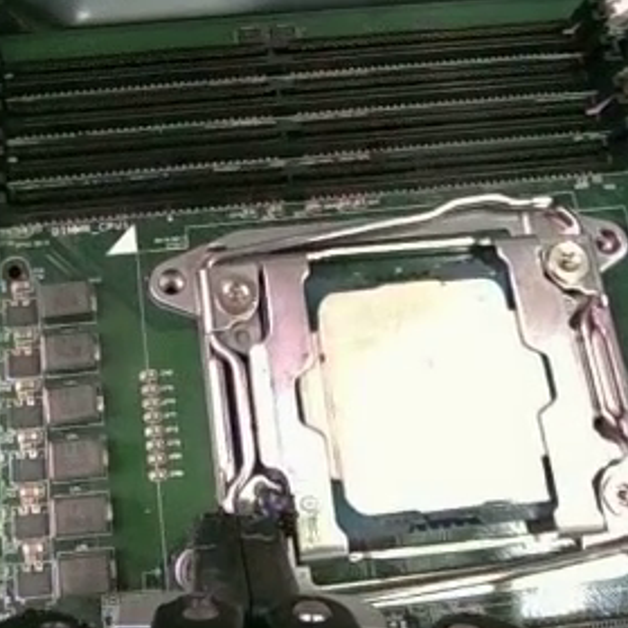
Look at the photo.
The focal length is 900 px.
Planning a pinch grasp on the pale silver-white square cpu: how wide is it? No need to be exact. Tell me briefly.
About 49 millimeters across.
